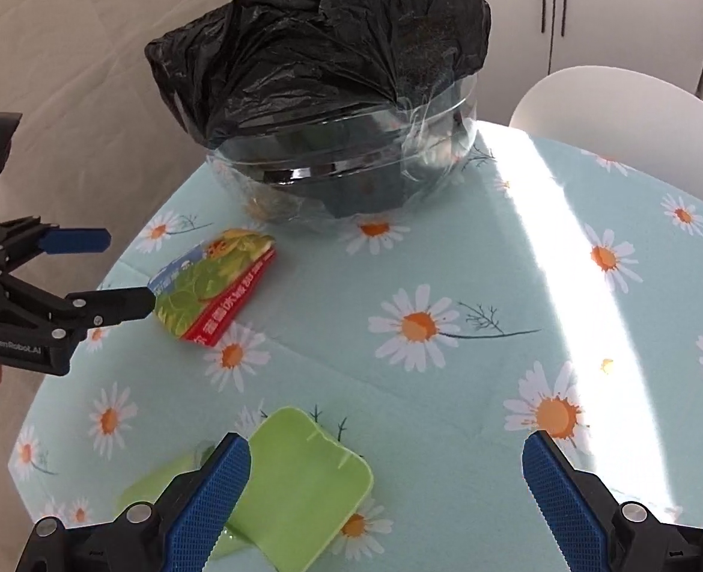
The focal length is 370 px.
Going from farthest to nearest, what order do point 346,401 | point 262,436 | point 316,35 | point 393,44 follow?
point 346,401 > point 262,436 > point 393,44 > point 316,35

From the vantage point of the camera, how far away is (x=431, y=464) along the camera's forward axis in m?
0.184

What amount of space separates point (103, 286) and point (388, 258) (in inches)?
12.28

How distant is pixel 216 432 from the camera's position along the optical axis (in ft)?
0.729

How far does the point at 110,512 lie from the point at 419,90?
0.356 meters

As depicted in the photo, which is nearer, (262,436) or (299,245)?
(262,436)

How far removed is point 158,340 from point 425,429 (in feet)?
0.735

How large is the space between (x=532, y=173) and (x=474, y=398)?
220 millimetres

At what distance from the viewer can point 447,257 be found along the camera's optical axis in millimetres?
263

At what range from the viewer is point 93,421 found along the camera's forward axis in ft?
0.817

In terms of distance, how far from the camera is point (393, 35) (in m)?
0.153

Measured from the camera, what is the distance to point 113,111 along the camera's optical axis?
45.7 cm

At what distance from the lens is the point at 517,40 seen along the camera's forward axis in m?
0.921

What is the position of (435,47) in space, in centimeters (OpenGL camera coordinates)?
(4.3, 13.5, -17.2)

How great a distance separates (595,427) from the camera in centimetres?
17.1

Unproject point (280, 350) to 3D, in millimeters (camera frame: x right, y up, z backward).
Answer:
(-48, -43, -247)

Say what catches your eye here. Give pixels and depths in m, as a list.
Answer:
- table (443, 394): 0.206 m
- green plastic lid (299, 496): 0.160 m
- white chair (648, 129): 0.300 m

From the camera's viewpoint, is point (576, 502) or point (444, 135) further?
point (444, 135)
